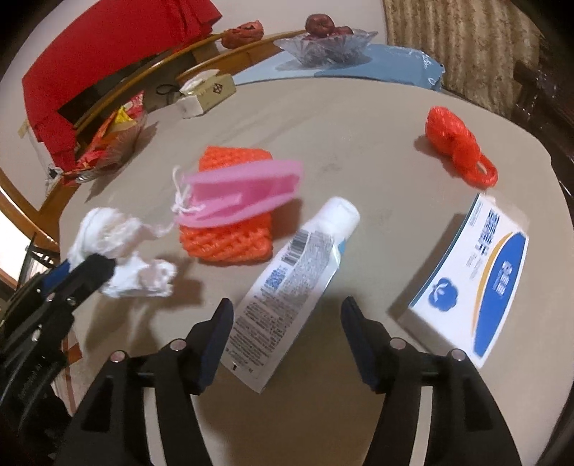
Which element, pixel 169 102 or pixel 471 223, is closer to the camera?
pixel 471 223

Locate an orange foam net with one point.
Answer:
[230, 243]

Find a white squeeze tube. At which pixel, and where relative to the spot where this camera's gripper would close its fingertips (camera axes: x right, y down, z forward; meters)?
[298,276], offset (0.006, -0.016, 0.012)

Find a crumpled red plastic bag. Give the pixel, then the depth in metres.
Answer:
(456, 143), 0.140 metres

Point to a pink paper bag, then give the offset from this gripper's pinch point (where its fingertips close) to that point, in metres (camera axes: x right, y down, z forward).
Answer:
(244, 197), offset (-0.027, -0.065, 0.001)

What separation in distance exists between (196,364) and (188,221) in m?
0.10

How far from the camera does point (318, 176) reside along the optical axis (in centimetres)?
19.4

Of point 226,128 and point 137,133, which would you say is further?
point 137,133

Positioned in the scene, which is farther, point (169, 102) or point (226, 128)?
point (169, 102)

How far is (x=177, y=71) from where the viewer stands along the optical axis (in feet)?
3.15

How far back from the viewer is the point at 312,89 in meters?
0.32

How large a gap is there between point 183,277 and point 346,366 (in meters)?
0.14

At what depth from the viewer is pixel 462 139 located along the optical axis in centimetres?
13.3

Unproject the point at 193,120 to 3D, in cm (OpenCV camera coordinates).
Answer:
(-20.2, -27.0, 39.2)

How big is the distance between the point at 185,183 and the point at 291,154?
125mm

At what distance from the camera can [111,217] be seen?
90mm

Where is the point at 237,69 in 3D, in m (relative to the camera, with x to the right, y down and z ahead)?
(-0.268, -0.946, 0.889)

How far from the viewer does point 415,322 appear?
96 millimetres

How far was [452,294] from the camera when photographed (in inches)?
3.36

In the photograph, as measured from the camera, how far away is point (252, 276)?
0.517ft

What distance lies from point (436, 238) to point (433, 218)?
0.74 inches
